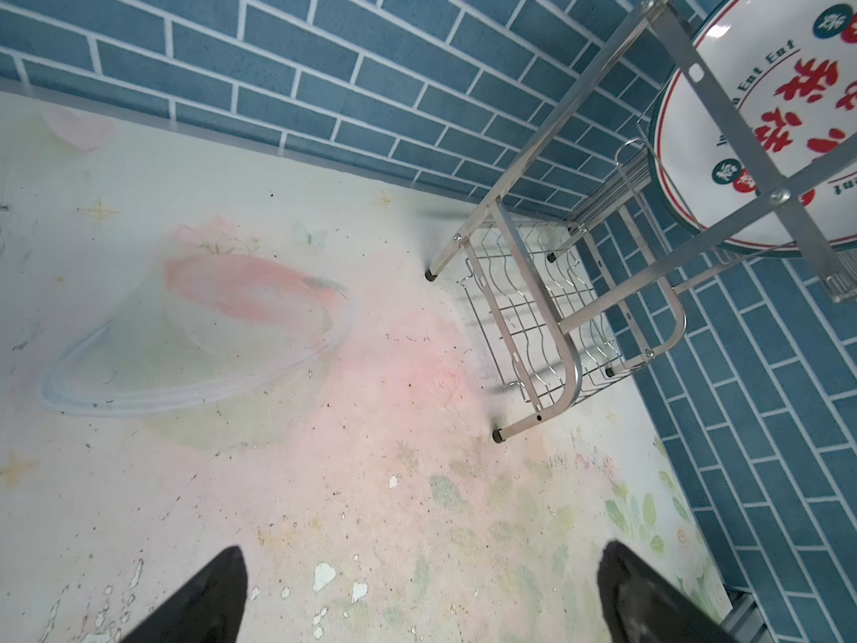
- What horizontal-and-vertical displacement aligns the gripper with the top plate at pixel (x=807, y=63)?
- Shift 0.288 metres to the right and 0.142 metres up.
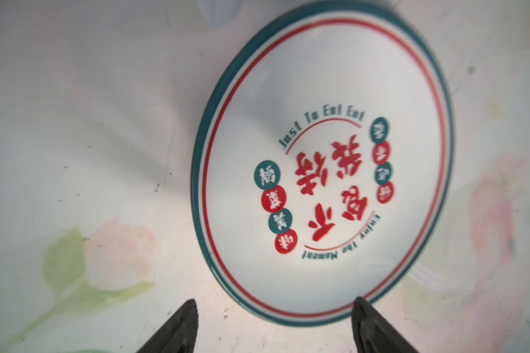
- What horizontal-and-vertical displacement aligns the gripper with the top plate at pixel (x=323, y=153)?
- Shift 0.036 metres to the right and 0.043 metres up.
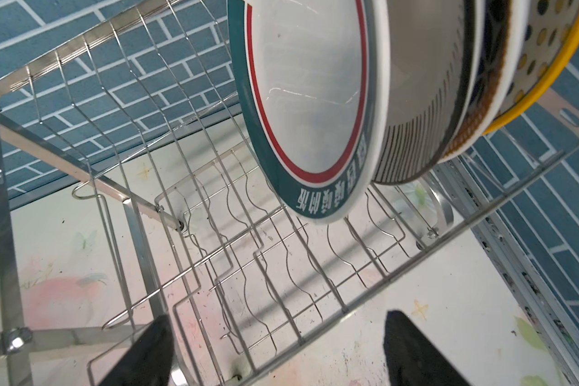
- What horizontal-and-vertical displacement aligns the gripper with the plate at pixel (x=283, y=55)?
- Shift 0.007 metres to the right and 0.048 metres up.
